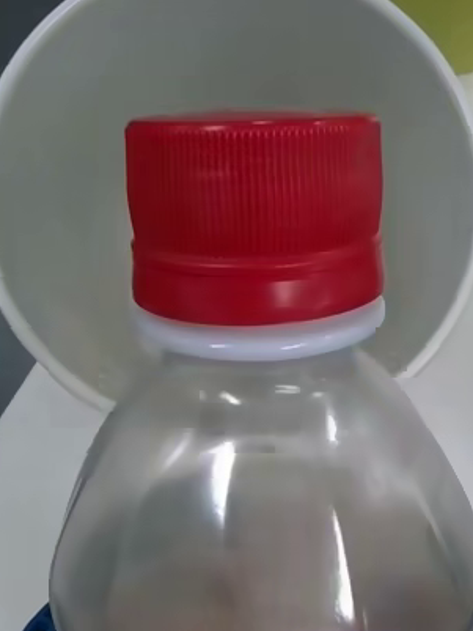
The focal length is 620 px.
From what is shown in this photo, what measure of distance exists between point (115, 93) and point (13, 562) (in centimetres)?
32.5

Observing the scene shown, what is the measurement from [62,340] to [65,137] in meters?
0.107

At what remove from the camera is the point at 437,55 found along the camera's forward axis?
10.39 inches

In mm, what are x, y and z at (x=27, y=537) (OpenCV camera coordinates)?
(-151, 160, 440)

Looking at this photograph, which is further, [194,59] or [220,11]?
[194,59]

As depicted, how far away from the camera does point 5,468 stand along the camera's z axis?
450 millimetres

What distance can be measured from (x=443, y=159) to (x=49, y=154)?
0.595 feet

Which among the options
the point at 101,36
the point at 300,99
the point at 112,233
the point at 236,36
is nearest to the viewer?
the point at 101,36

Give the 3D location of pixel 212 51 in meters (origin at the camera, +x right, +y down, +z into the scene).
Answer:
(-0.011, -0.132, 0.326)

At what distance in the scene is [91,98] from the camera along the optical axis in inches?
12.38

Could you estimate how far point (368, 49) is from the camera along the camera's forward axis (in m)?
0.290

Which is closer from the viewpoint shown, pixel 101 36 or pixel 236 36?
pixel 101 36

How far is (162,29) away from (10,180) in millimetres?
103

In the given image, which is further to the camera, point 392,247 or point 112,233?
point 112,233

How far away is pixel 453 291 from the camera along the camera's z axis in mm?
249

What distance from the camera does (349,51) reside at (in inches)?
11.77

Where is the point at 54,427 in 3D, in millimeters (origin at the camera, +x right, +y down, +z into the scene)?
(-133, 82, 455)

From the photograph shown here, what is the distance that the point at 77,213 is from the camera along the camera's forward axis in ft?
1.143

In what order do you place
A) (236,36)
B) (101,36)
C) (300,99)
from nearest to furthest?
(101,36)
(236,36)
(300,99)

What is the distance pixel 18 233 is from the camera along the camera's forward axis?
27.4 cm

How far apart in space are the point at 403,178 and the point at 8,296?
19.8 centimetres

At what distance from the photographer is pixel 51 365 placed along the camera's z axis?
236 millimetres

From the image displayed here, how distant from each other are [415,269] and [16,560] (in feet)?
1.129
